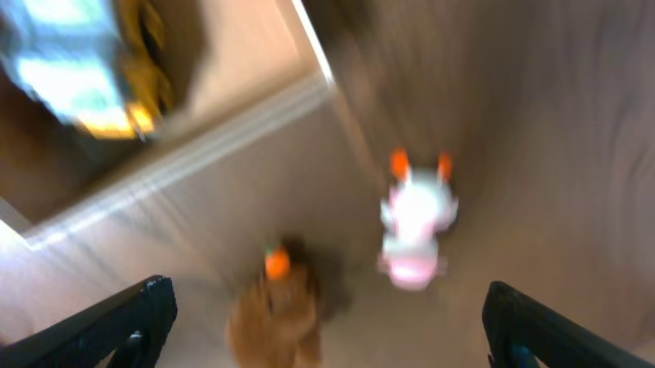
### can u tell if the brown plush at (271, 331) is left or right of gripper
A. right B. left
B

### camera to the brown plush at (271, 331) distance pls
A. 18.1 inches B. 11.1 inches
B

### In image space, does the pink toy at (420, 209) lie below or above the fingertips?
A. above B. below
A

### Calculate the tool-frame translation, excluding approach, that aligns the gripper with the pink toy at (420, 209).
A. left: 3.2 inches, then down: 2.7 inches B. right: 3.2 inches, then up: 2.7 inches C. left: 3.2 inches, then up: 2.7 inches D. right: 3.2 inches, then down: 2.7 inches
D

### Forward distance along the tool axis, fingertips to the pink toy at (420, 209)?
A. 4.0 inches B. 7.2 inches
B

